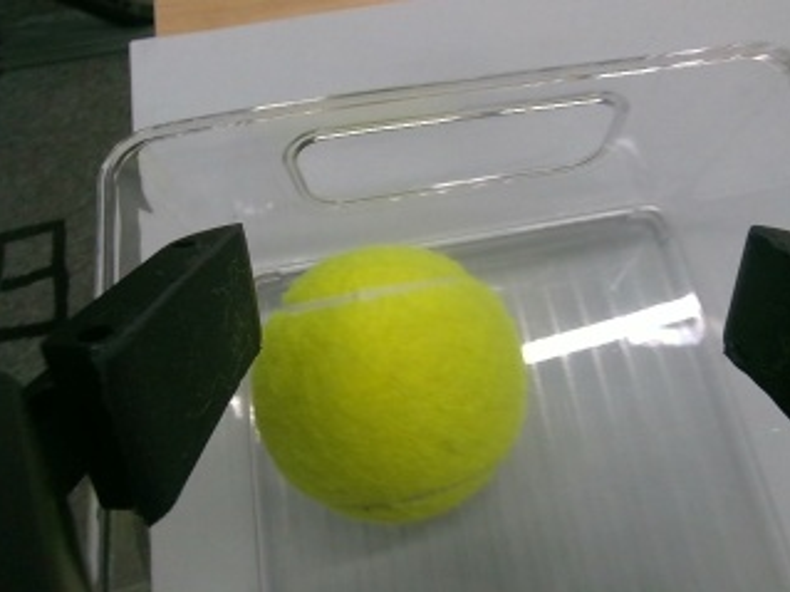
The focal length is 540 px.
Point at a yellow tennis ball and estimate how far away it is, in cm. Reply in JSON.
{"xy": [385, 377], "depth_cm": 10.6}
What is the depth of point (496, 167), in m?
0.20
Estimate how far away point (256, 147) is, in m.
0.13
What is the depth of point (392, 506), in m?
0.11
